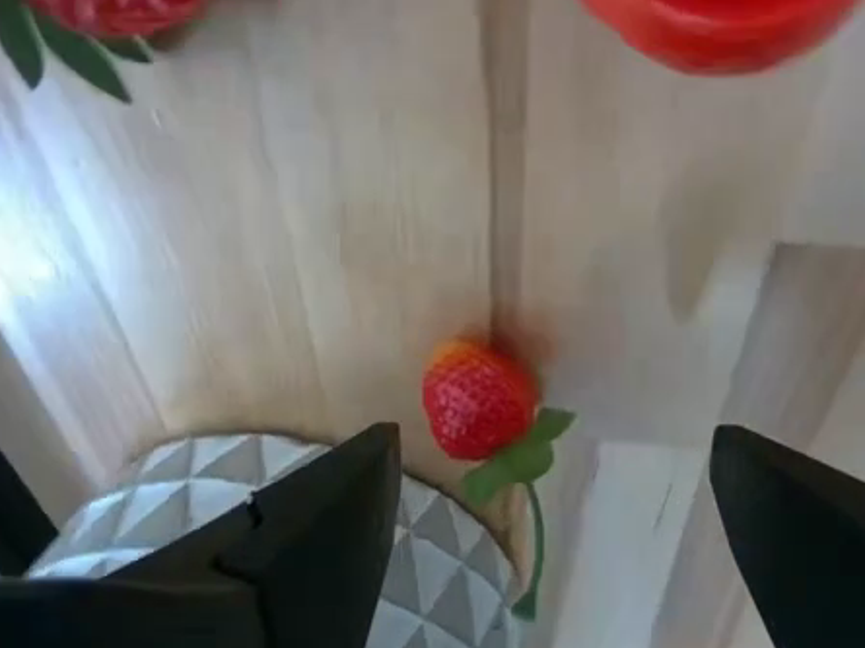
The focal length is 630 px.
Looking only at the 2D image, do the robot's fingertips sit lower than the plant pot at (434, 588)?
no
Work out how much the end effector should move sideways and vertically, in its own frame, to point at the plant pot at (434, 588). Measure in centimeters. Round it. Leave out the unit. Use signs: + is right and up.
[-2, -4]
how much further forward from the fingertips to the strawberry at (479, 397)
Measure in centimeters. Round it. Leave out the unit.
1
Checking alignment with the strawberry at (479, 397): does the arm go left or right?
left
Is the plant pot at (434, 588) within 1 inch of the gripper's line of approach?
no
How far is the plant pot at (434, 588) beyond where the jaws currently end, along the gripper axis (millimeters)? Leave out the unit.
13
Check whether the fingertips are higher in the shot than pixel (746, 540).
yes
